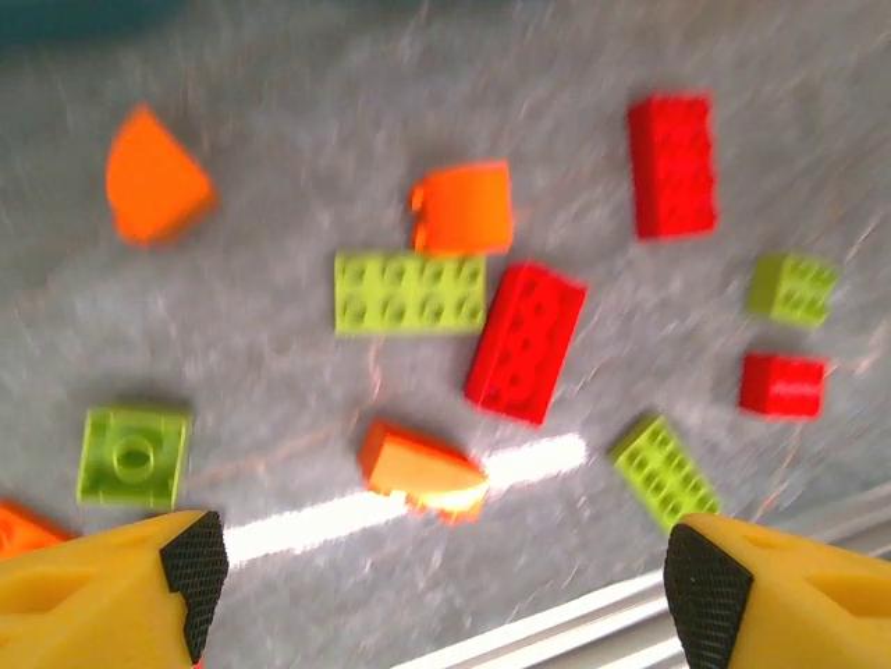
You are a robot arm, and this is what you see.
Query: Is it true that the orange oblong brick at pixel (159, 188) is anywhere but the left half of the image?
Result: No
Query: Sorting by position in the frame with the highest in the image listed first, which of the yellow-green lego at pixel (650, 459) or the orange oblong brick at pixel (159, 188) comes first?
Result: The orange oblong brick
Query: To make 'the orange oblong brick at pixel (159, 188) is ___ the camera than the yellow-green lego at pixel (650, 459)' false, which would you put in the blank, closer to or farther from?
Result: Farther from
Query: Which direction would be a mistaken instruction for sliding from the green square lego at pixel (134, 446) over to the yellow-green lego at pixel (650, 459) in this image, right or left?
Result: Left
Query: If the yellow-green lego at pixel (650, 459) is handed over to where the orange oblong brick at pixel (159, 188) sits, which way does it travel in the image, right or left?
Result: Left
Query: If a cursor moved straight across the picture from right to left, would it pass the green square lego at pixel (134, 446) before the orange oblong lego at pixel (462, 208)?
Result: No
